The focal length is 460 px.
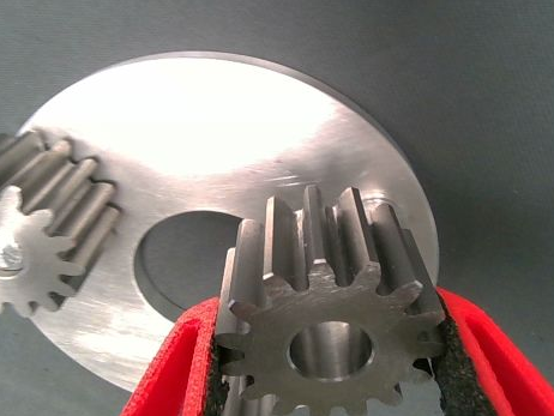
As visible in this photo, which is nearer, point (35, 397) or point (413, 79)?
point (413, 79)

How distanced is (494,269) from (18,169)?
14.1cm

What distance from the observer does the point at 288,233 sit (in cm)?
8.9

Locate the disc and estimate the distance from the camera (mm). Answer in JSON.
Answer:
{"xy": [224, 131], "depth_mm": 121}

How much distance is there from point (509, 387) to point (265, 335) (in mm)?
40

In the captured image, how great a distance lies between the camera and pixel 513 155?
0.127m

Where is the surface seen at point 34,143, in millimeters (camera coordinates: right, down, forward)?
(-63, -17, 120)

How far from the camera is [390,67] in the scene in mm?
117

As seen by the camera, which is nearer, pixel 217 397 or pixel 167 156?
pixel 217 397

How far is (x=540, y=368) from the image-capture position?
0.556 feet

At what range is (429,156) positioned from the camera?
129 millimetres

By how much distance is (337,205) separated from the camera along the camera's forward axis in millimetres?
97

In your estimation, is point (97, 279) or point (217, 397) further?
point (97, 279)

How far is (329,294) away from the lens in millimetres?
78

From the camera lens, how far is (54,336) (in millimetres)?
168

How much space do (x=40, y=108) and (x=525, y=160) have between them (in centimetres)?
13.7

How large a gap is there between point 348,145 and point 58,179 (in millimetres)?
75

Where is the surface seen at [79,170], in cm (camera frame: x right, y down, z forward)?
(-5.2, -1.0, 12.2)
